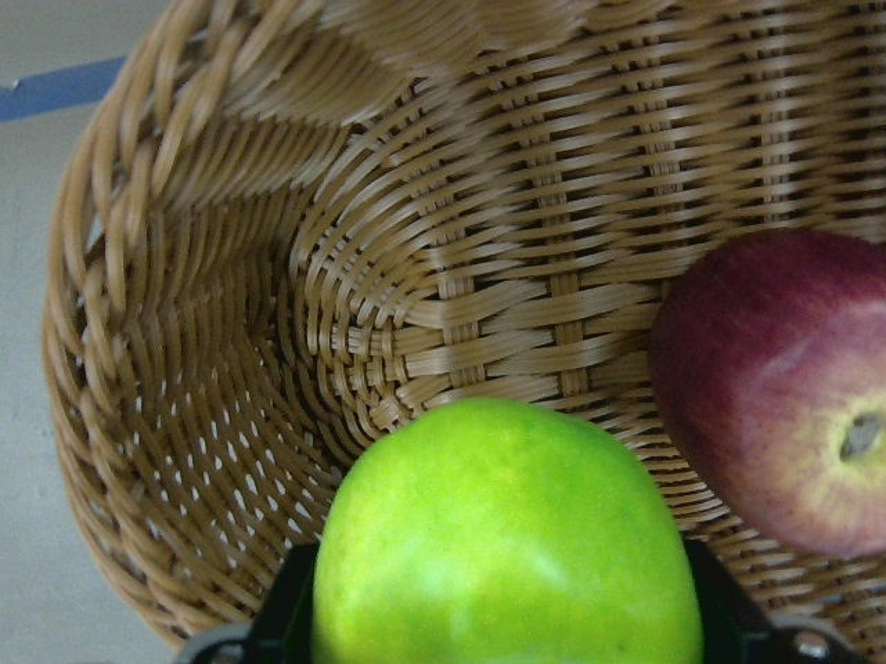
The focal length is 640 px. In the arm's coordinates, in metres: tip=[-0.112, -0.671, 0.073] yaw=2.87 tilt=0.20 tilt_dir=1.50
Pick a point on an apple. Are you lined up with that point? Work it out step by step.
Apple: at (496, 533)
Spot straight below the gripper: (472, 446)
Error right in the picture ~ -0.005 m, ignoring height (the point only appears right of the landing spot because of the viewpoint)
Error up in the picture ~ 0.042 m, ignoring height (the point only appears below the landing spot because of the viewpoint)
Picture right, in the arm's axes = (cos(yaw), sin(yaw)) = (cos(2.87), sin(2.87)) = (-0.963, 0.268)
Picture up, in the arm's axes = (-sin(yaw), cos(yaw)) = (-0.268, -0.963)
Move = error right * picture right + error up * picture up = -0.005 * (-0.963, 0.268) + 0.042 * (-0.268, -0.963) = (-0.006, -0.042) m
Goal = tip + move = (-0.112, -0.671) + (-0.006, -0.042) = (-0.118, -0.713) m
Distance to move = sqrt((-0.006)**2 + (-0.042)**2) = 0.042 m
Lined up (within 0.02 m)? 0.042 >= 0.02, so no
